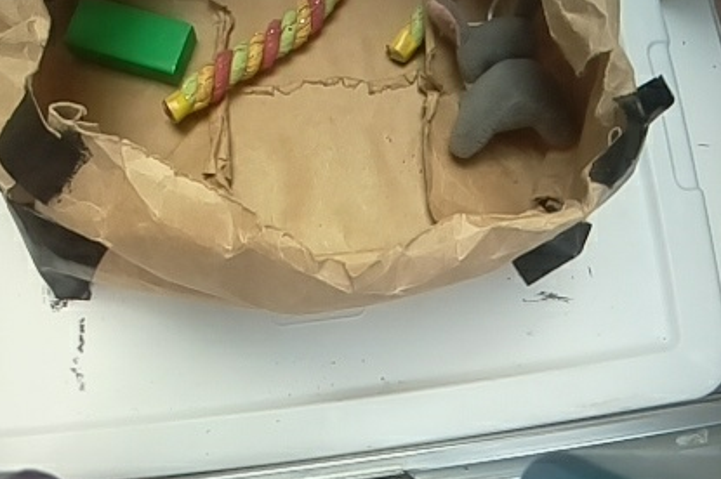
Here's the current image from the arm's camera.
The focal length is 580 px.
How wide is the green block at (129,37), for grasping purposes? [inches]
1.3 in

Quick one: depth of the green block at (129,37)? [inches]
11.2 in

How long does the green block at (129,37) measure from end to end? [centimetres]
6.4 cm

